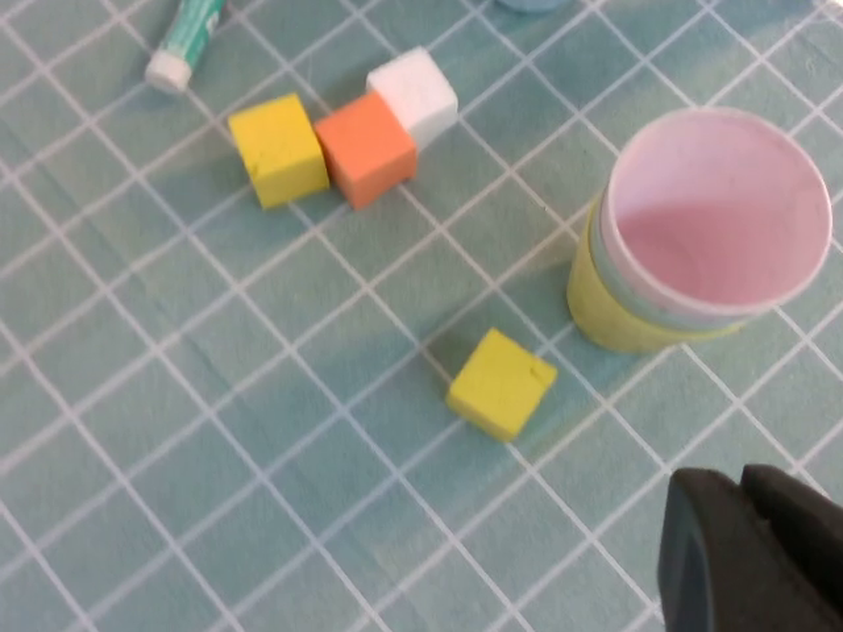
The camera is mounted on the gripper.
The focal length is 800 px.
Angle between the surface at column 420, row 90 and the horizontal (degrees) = 4
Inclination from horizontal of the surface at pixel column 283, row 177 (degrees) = 89
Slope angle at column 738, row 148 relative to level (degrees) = 81
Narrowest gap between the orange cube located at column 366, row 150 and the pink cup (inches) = 3
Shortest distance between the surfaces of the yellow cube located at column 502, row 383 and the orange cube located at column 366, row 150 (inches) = 3
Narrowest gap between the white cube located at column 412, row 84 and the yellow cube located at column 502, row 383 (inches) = 4
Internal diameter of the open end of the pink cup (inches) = 3
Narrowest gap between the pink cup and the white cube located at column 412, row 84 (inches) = 4
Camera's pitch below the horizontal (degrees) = 74
